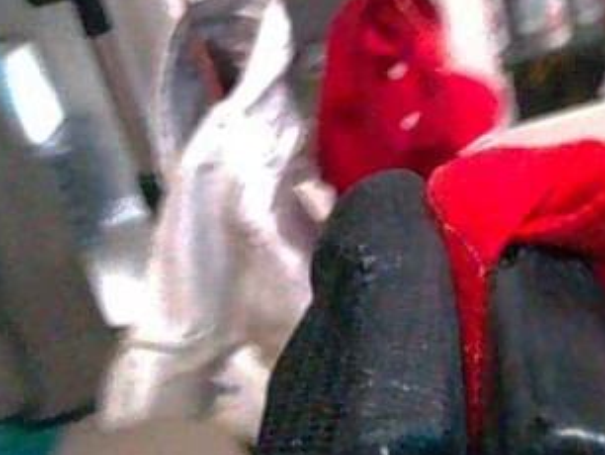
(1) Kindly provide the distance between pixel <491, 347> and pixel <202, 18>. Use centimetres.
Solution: 56 centimetres
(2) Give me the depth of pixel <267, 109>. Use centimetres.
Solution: 53 centimetres
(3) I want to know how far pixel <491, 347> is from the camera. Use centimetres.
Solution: 7 centimetres
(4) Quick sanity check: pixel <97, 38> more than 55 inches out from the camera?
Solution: Nope
